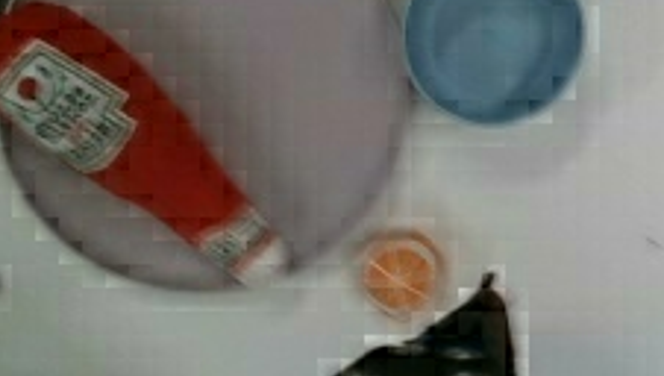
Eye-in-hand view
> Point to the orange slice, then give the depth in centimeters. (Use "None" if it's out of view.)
(401, 271), 59.2 cm
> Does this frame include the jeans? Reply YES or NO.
NO
